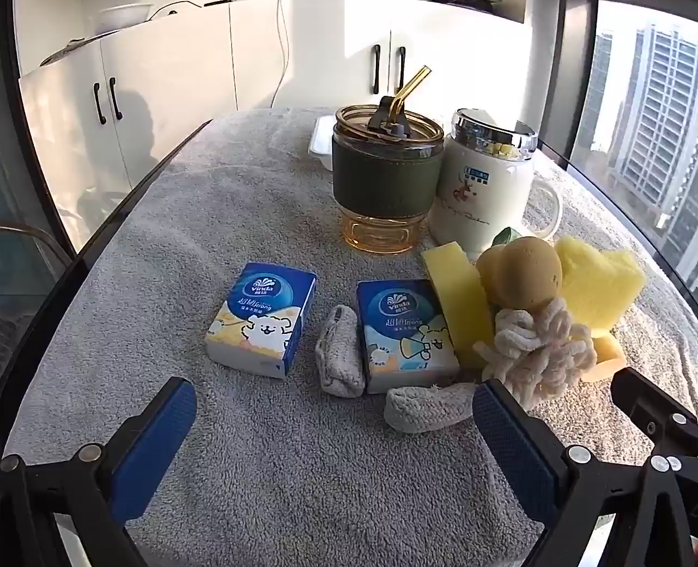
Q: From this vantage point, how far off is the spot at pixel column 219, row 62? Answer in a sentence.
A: The z-distance from the camera to the spot at pixel column 219, row 62 is 657 mm.
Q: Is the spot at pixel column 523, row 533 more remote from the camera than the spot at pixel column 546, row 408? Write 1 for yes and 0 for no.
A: 0
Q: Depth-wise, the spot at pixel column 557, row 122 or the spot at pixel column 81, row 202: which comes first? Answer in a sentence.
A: Checking the spot at pixel column 557, row 122 against the spot at pixel column 81, row 202, the one with less depth is the spot at pixel column 557, row 122.
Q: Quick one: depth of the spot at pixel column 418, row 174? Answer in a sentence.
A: The range from the camera to the spot at pixel column 418, row 174 is 234 mm.
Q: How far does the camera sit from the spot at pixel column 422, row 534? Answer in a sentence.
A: Relative to the camera, the spot at pixel column 422, row 534 sits at a depth of 131 mm.
